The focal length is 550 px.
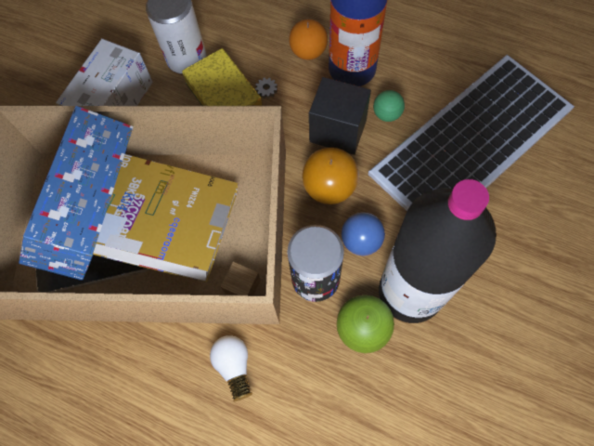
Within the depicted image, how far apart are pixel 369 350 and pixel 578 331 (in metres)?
0.280

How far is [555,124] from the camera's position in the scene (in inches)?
32.73

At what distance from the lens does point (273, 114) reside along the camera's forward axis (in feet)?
2.372

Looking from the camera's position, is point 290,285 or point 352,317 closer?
point 352,317

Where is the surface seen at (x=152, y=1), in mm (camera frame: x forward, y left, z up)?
(788, 206, 315)

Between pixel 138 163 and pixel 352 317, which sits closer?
pixel 352 317

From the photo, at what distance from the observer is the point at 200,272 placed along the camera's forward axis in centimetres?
69.4

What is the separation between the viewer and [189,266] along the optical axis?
68.6 cm

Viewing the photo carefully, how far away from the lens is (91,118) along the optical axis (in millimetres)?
697

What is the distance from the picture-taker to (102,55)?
81.8 centimetres

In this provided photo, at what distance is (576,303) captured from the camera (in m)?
0.732

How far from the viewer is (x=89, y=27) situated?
36.61 inches

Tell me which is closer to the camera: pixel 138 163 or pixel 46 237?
pixel 46 237

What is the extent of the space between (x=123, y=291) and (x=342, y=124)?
0.375 meters

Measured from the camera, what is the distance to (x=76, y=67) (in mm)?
901

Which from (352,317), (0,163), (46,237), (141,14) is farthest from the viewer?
(141,14)

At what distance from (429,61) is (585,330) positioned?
0.458 metres

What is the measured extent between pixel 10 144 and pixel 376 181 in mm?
511

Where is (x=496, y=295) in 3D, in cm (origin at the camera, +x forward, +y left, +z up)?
(74.0, -26.6, -9.7)

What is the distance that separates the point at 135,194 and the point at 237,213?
0.466 feet

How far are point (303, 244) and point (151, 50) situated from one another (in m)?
0.473

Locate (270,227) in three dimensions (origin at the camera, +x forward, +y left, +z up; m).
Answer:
(0.658, 0.031, -0.005)

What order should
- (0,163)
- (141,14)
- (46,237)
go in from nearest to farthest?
(46,237) < (0,163) < (141,14)
